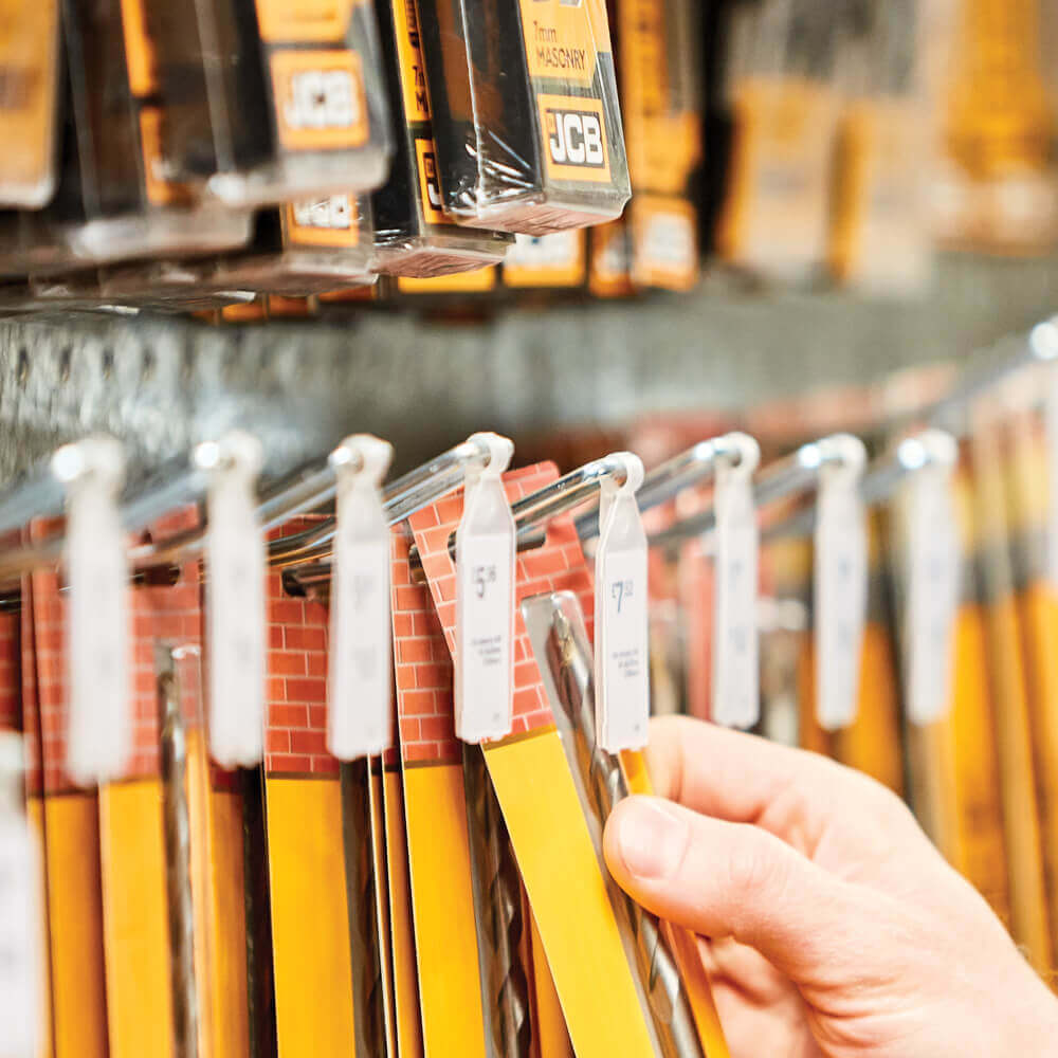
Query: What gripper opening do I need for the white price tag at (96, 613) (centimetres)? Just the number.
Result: 1.5
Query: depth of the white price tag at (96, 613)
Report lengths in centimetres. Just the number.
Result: 47.4
